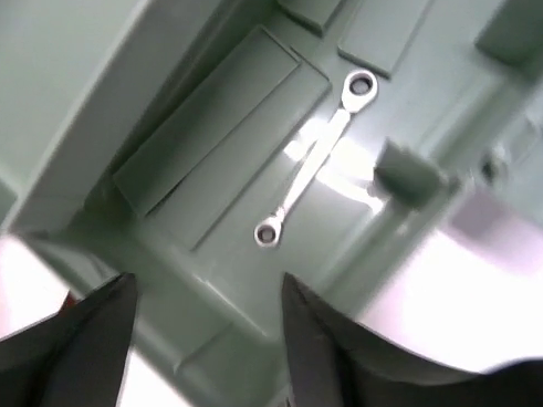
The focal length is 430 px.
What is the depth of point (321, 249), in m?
0.305
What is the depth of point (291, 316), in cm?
12.8
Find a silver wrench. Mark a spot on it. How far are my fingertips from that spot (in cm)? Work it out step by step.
Where the fingertips would meet: pixel (208, 283), depth ≈ 14.9 cm
Silver wrench: pixel (361, 87), depth ≈ 29.6 cm
Ahead = object depth − fingertip depth = 29.6 − 14.9 = 14.7 cm
Right of the fingertips ≈ 9.8 cm
Down from the fingertips ≈ -11.8 cm
Total distance = √(ahead² + right² + down²) = √(14.7² + 9.8² + (-11.8)²) = 21.2 cm
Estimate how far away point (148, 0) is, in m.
0.161
